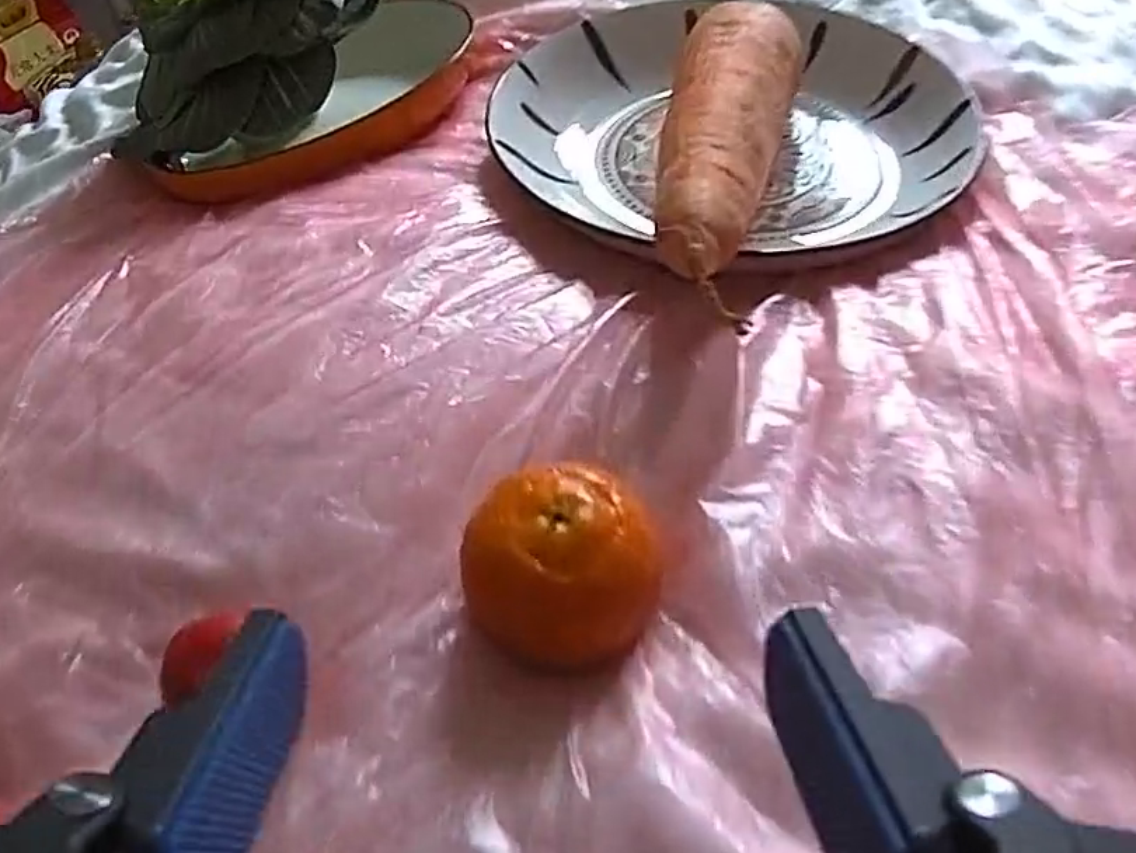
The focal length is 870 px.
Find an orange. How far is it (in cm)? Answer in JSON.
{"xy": [561, 567], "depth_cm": 17.3}
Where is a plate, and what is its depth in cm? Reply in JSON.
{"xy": [399, 54], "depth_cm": 39.6}
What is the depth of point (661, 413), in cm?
22.5
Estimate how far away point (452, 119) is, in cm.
35.4
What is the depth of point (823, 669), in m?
0.099
